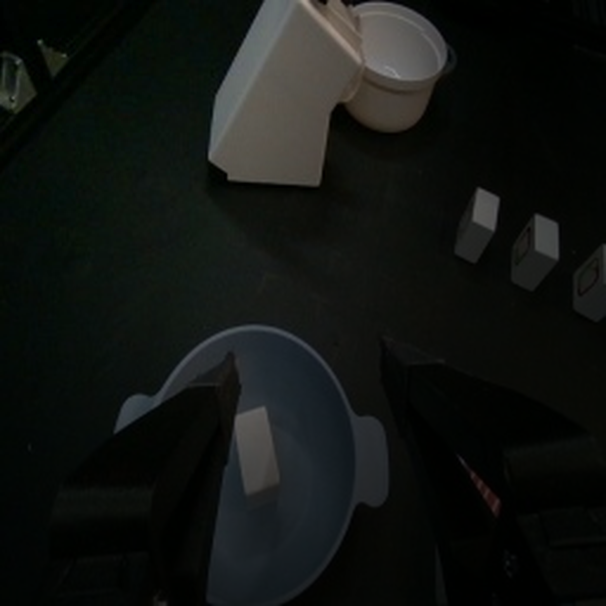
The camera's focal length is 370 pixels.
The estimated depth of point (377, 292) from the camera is 14 inches.
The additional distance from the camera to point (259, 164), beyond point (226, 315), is 2 inches.
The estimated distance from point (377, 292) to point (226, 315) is 6 inches.
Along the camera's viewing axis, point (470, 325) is 14 inches out.
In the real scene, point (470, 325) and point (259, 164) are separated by 9 inches, point to point.
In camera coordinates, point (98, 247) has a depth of 14 inches.
